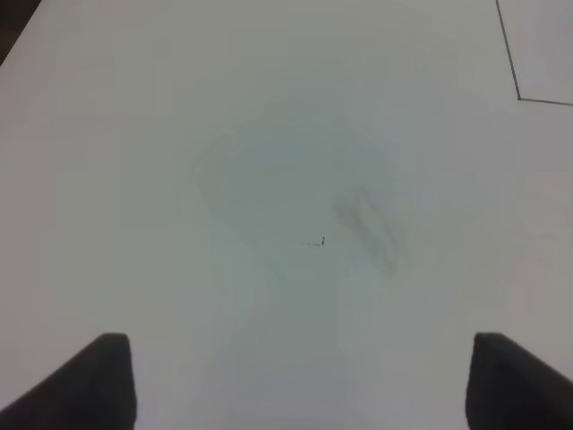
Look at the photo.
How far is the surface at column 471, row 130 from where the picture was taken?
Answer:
around 487 mm
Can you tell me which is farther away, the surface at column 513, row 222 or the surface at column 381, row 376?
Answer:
the surface at column 513, row 222
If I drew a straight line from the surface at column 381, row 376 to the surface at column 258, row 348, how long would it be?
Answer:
around 84 mm
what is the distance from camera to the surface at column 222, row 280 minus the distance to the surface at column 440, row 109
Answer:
around -103 mm
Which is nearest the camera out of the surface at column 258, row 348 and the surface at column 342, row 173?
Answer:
the surface at column 258, row 348
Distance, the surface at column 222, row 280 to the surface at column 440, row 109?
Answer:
around 257 mm
